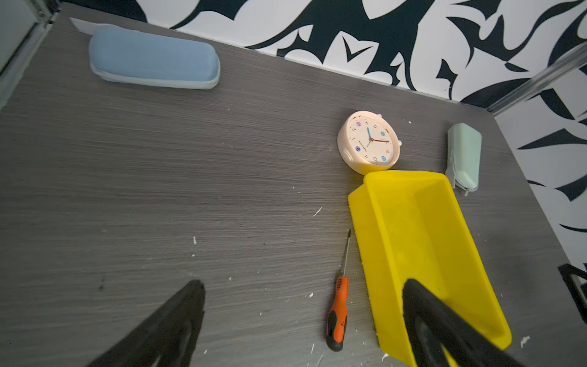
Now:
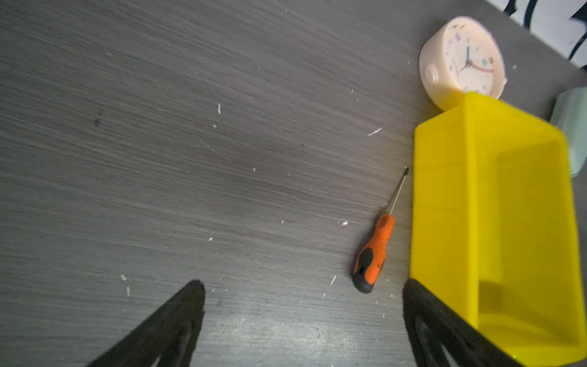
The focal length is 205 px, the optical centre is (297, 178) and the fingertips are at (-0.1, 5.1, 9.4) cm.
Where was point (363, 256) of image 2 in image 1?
[330, 320]
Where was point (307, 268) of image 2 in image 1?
[289, 346]
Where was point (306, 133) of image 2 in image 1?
[265, 233]
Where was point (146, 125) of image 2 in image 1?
[140, 275]
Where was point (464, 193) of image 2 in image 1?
[383, 248]
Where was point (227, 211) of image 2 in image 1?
[215, 322]
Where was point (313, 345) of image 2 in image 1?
out of view
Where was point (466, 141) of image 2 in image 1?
[374, 209]
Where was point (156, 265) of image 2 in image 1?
out of view
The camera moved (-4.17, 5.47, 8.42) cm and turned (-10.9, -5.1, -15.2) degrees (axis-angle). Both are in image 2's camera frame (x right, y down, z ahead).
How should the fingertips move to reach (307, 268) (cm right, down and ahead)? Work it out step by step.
Same point in image 1: (289, 346)
Lens distortion: small, but non-square pixels can throw off triangulation
Depth ≈ 21.4 cm
Right of the camera ≈ 1.1 cm
Down from the camera ≈ 8.7 cm
Offset = (right, down, depth) − fingertips = (1.1, 8.7, 21.4) − (-0.1, 5.1, 9.4) = (1.2, 3.6, 12.0) cm
Between the fingers? no
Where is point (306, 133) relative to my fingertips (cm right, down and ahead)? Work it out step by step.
Same point in image 1: (265, 233)
Lens distortion: small, but non-square pixels can throw off triangulation
Depth ≈ 23.5 cm
Right of the camera ≈ 1.1 cm
Down from the camera ≈ -4.8 cm
Offset = (right, down, depth) − fingertips = (1.1, -4.8, 23.5) − (-0.1, 5.1, 9.4) = (1.2, -9.9, 14.1) cm
Between the fingers? no
